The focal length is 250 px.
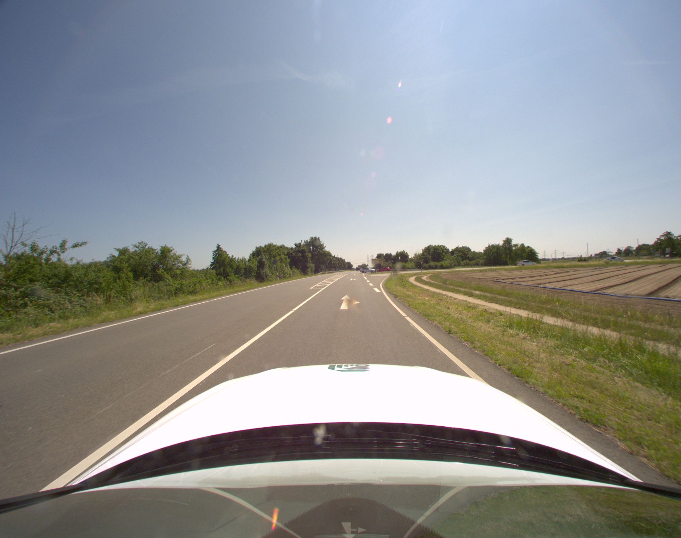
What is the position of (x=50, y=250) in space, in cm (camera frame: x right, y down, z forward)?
(-1230, -69, 1064)

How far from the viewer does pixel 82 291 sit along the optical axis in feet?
38.2

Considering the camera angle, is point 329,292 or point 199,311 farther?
point 329,292

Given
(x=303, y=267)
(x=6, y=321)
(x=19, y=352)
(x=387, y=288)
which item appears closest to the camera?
(x=19, y=352)

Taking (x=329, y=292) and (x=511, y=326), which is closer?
(x=511, y=326)

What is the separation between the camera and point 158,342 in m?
5.31

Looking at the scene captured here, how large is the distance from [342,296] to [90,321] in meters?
9.63

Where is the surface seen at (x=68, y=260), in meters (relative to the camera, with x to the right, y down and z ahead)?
(-12.42, -0.32, 11.41)

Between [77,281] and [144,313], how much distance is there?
499 centimetres

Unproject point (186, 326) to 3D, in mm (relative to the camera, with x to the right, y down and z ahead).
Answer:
(-4302, 1569, 6895)

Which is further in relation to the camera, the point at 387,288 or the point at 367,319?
the point at 387,288

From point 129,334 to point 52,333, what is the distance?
7.74 feet

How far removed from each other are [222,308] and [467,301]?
10427mm

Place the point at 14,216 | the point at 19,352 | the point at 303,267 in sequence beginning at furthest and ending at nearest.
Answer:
the point at 303,267, the point at 14,216, the point at 19,352

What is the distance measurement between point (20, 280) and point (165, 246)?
16160mm

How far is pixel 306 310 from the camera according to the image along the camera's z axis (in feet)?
30.5

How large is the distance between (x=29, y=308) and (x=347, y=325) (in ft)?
37.8

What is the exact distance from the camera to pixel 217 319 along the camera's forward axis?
25.6 ft

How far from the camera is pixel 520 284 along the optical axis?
19.2 m

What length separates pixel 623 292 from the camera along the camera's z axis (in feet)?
41.4

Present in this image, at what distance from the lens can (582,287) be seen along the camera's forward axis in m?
15.4

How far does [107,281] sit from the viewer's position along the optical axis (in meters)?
12.6

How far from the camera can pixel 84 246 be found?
1159 centimetres
